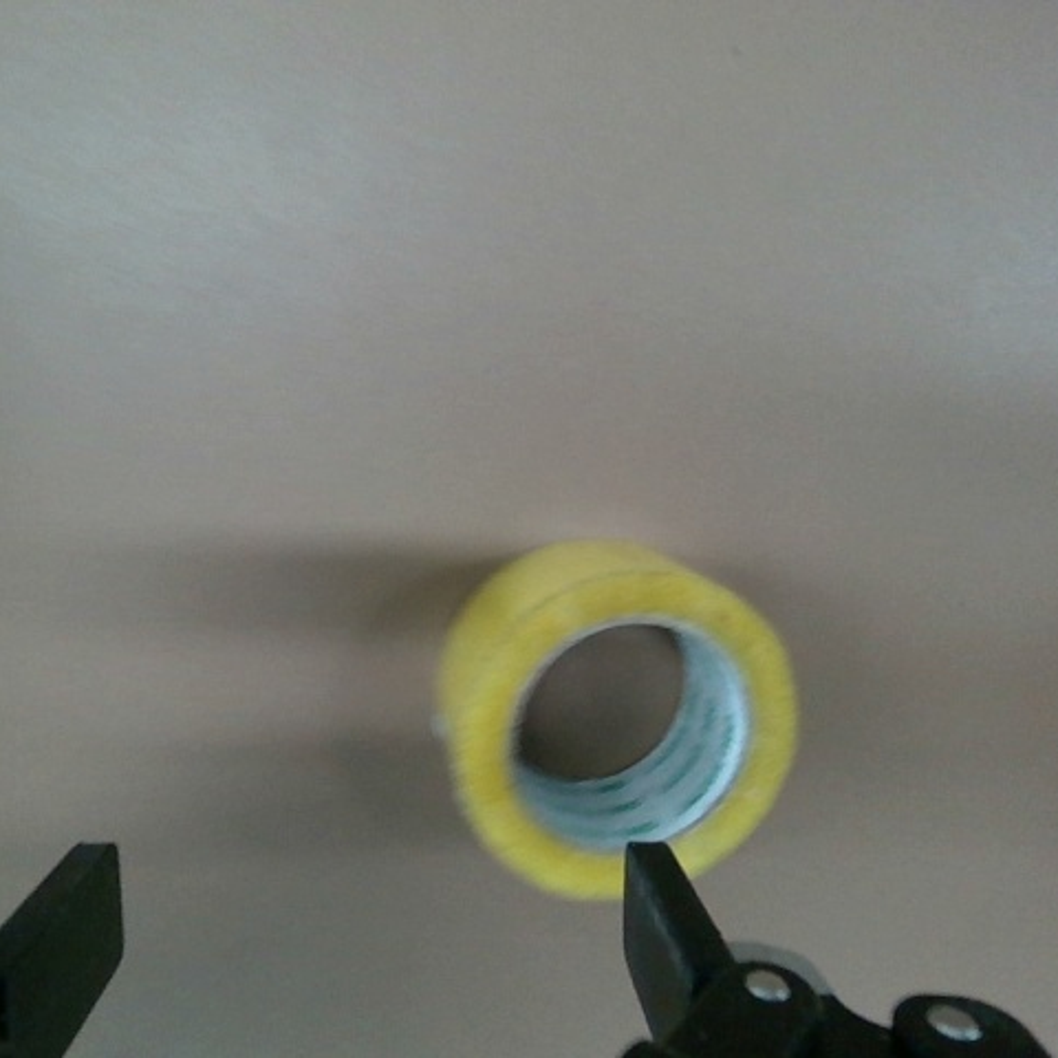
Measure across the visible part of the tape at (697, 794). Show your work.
True span: about 10.7 cm
Edge pixels: (449, 755), (787, 670)
Span in the image = sqrt((787 - 449)^2 + (755 - 670)^2) = 349 px
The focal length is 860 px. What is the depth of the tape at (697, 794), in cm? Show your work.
Depth = focal length * true span / span in the image = 860 * 10.7 / 349 = 26.4 cm
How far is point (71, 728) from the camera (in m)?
0.29
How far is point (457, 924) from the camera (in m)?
0.32
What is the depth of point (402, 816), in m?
0.31
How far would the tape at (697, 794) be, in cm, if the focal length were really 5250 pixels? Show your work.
Depth = focal length * true span / span in the image = 5250 * 10.7 / 349 = 161.0 cm
